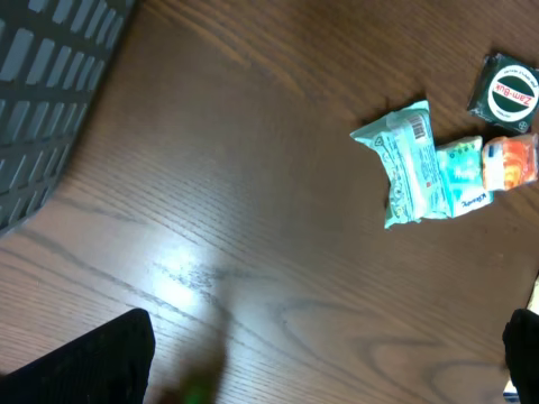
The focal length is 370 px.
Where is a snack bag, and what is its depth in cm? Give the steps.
Position in the image: (509, 152)
Edge pixels: (510, 138), (510, 189)
Size in the image = 189 - 138 = 51 px
Actual size ≈ 5.1 cm
Distance from the camera = focal length * actual size / size in the image = 370 * 5.1 / 51 = 37.0 cm
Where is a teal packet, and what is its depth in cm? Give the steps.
Position in the image: (399, 135)
Edge pixels: (388, 114), (409, 221)
Size in the image = sqrt((409 - 388)^2 + (221 - 114)^2) = 109 px
Actual size ≈ 10.7 cm
Distance from the camera = focal length * actual size / size in the image = 370 * 10.7 / 109 = 36.3 cm
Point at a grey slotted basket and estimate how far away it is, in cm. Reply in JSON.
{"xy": [39, 43], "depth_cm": 20.0}
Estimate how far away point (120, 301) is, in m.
0.36
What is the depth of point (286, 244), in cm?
38.3
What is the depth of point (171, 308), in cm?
37.3
